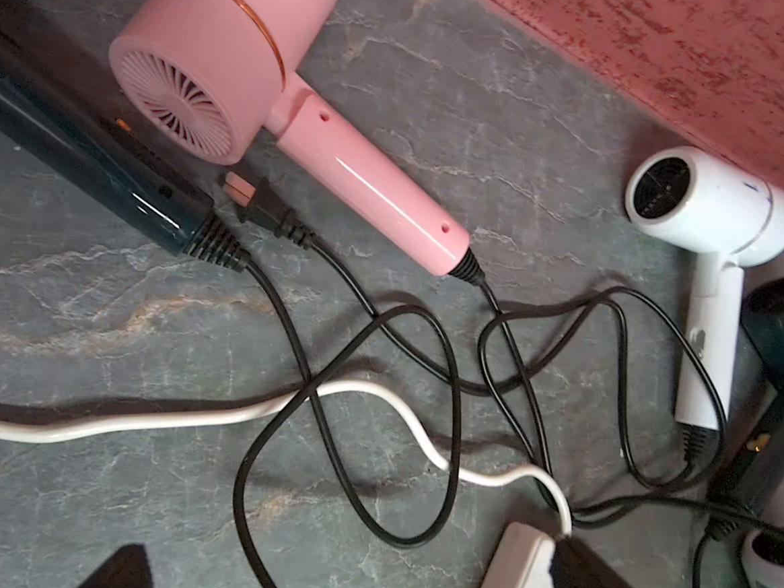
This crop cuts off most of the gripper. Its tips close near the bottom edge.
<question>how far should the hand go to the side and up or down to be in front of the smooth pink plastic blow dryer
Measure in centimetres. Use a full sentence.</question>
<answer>To center the smooth pink plastic blow dryer on the tool axis, the gripper moves 5.8 centimeters to the left and 9.2 centimeters up.</answer>
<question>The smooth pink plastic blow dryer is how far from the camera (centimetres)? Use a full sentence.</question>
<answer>From the viewpoint of this photo, the smooth pink plastic blow dryer is 18.5 centimeters away.</answer>
